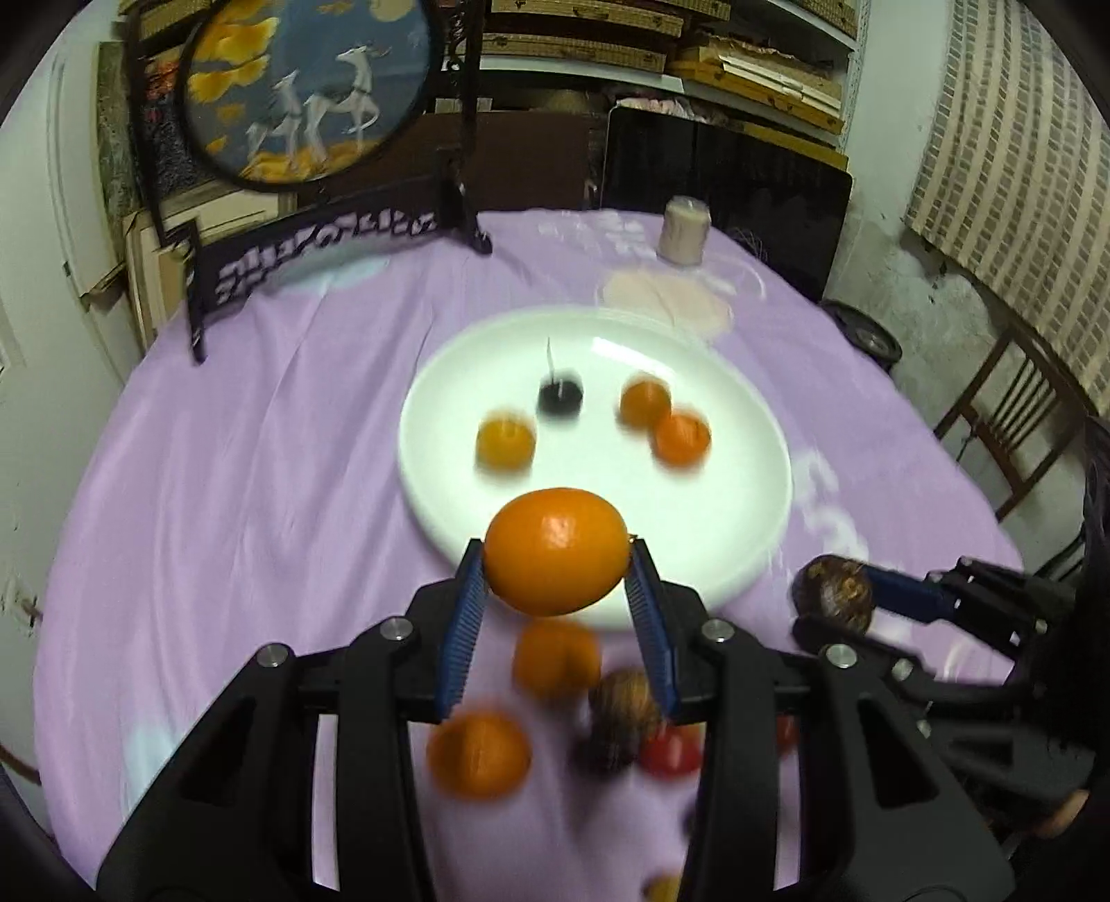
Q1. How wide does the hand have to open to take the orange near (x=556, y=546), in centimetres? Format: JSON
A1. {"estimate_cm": 3.8}

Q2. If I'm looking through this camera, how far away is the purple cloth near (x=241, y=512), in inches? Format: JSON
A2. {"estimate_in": 8.7}

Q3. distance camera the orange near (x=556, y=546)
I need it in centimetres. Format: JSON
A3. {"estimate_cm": 10.1}

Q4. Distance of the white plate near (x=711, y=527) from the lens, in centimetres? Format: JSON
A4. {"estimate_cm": 25.1}

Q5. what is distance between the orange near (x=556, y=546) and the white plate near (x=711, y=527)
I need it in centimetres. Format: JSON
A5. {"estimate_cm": 18.1}

